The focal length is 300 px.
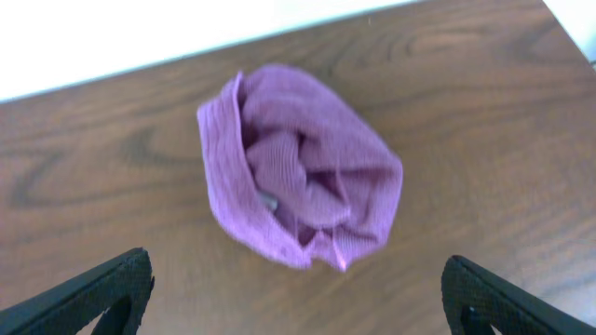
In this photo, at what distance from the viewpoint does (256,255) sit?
0.777 ft

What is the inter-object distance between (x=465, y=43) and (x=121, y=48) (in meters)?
0.335

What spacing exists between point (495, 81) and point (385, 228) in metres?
0.208

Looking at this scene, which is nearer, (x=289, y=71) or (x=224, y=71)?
(x=289, y=71)

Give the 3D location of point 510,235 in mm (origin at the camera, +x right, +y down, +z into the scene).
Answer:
(181, 59, 251)

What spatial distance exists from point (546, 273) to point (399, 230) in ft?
0.405

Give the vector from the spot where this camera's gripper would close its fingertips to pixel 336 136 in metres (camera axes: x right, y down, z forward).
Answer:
(0.025, -0.053, 0.090)

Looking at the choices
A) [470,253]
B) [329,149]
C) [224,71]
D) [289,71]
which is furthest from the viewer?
[224,71]

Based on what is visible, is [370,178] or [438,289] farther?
[438,289]

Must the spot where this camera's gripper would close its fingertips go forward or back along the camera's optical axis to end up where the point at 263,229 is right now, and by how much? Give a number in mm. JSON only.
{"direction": "forward", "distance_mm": 92}

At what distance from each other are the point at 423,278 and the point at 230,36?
0.911ft

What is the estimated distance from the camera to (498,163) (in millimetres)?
271

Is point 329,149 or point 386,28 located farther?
point 386,28

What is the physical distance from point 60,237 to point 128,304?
8.03 inches

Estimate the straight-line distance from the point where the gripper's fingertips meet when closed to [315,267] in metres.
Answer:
0.149

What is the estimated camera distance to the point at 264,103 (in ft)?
0.672

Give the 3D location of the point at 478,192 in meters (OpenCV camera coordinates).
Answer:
(0.159, 0.023, 0.261)

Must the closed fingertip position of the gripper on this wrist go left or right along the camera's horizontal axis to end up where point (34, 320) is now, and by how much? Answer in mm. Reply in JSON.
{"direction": "left", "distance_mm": 49}

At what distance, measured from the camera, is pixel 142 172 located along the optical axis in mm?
252

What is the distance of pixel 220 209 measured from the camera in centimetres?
19.3

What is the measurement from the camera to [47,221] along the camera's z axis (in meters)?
0.236

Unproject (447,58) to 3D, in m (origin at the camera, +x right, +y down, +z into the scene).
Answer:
(0.154, -0.109, 0.303)

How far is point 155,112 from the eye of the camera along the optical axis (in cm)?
27.0

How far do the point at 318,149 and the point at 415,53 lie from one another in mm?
191

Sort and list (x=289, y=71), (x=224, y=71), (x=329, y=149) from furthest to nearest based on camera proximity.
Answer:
(x=224, y=71)
(x=289, y=71)
(x=329, y=149)

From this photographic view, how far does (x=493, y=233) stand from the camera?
0.251 meters

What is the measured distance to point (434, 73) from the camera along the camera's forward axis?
297 millimetres
